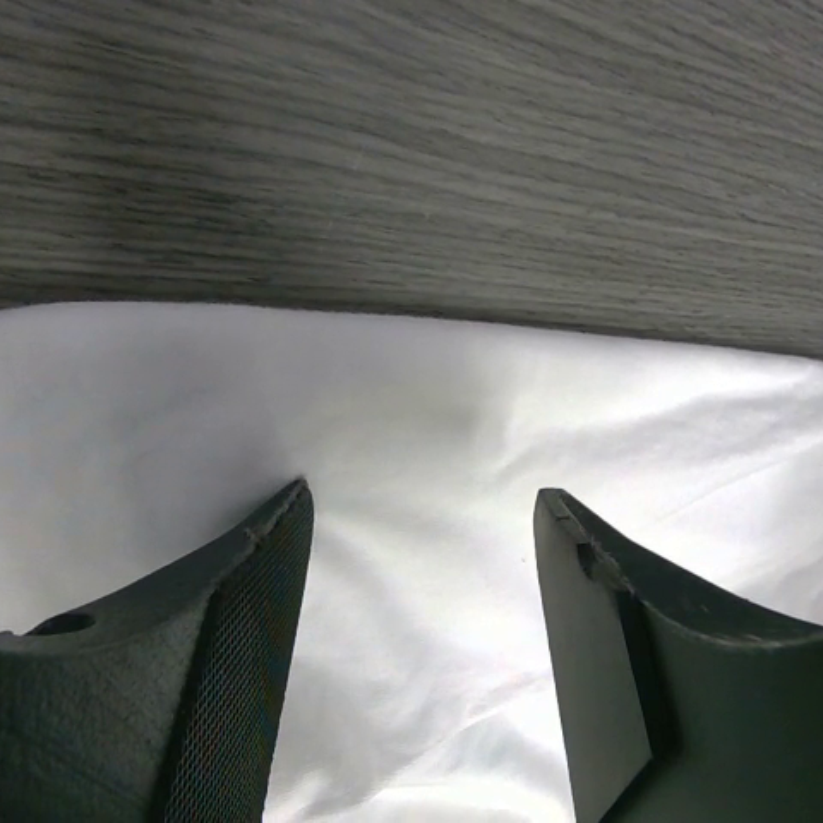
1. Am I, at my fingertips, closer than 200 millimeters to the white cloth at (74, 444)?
Yes
